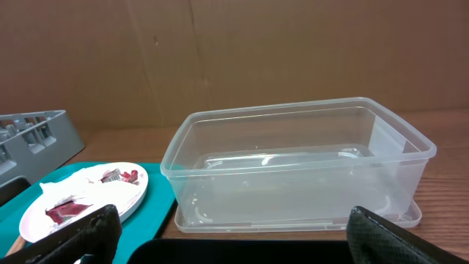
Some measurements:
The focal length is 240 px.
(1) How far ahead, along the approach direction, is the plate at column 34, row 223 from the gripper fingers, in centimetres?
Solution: 18.9 cm
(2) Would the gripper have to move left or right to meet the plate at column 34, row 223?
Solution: left
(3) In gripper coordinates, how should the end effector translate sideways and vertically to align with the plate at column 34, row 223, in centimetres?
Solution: left 29.7 cm, down 20.1 cm
